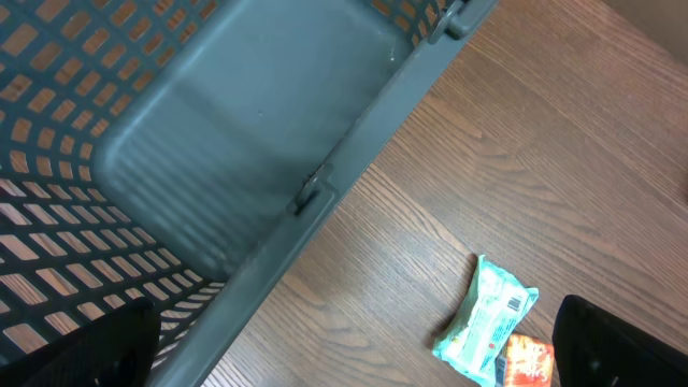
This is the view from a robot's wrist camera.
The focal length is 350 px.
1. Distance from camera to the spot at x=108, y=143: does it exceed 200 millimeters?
Yes.
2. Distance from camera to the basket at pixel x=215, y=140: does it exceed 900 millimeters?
No.
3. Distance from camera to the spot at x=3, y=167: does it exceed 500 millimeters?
No.
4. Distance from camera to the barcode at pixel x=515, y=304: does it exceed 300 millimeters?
Yes.
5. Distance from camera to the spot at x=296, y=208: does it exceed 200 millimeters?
No.
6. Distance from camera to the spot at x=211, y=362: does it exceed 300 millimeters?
No.
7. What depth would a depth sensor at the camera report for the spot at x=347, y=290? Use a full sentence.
The spot at x=347, y=290 is at a depth of 409 millimeters.
